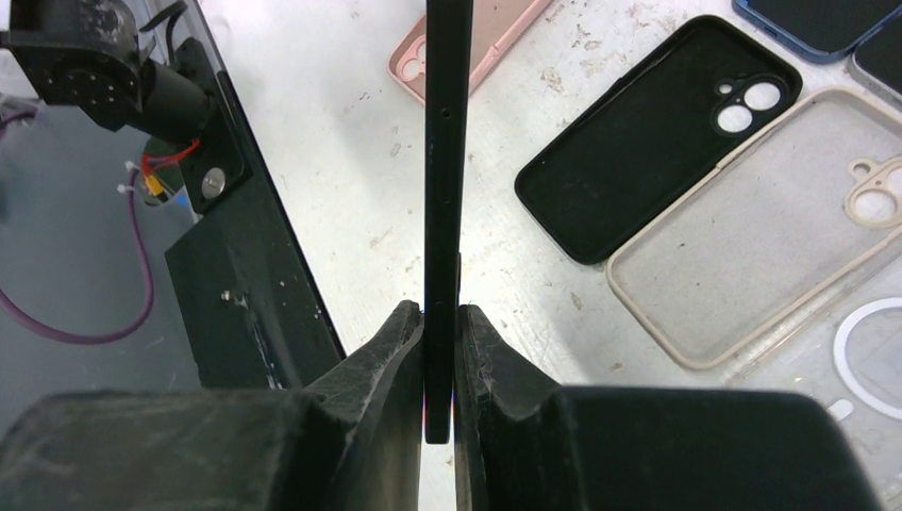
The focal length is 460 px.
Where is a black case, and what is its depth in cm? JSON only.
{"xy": [644, 144], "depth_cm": 26.9}
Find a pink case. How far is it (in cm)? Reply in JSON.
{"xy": [499, 31], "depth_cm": 33.0}
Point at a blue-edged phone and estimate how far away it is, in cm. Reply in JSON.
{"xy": [818, 27], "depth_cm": 24.0}
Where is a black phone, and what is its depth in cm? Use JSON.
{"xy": [878, 53], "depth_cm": 22.7}
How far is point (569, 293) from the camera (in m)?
0.274
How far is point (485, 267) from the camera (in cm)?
30.0
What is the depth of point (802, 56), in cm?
24.5
